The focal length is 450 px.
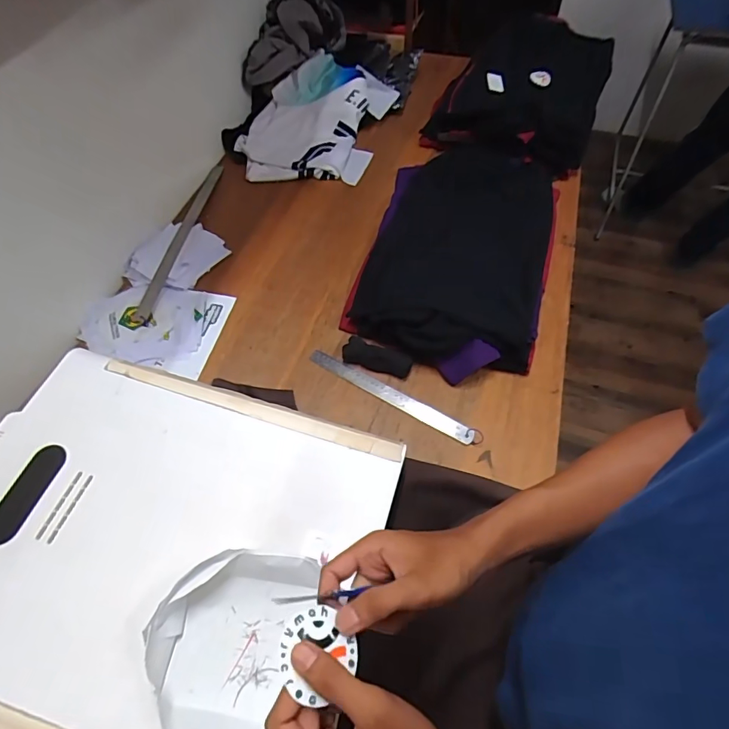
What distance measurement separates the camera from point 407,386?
0.81m

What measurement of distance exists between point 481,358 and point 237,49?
1040mm

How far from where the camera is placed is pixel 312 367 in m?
0.83

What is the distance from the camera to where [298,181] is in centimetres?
110.1

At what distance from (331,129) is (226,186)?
0.31 metres

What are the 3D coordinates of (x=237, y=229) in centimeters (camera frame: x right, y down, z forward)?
(-28.1, -29.8, 100.7)

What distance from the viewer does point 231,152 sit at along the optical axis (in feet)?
3.80

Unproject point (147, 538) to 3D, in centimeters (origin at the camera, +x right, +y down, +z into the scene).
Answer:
(-24.7, 19.7, 51.6)

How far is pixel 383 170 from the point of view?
3.776ft

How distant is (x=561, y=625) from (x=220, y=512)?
0.37 m

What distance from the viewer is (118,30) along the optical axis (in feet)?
3.41

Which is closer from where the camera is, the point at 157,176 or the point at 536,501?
the point at 536,501

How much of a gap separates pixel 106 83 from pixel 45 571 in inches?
44.82

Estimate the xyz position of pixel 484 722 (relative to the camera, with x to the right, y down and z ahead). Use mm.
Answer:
(143, 426, 541)

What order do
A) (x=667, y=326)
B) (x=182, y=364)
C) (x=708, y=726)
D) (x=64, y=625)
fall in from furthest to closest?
(x=667, y=326) > (x=182, y=364) > (x=64, y=625) > (x=708, y=726)

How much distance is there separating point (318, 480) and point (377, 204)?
2.514ft

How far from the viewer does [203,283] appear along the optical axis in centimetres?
93.3

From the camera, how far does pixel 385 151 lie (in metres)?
1.18

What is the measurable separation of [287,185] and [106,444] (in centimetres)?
76.4

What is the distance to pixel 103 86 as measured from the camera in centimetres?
111.8

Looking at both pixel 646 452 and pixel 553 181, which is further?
pixel 553 181

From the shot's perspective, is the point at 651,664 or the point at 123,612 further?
the point at 123,612

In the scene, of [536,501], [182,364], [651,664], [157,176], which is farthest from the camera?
[157,176]
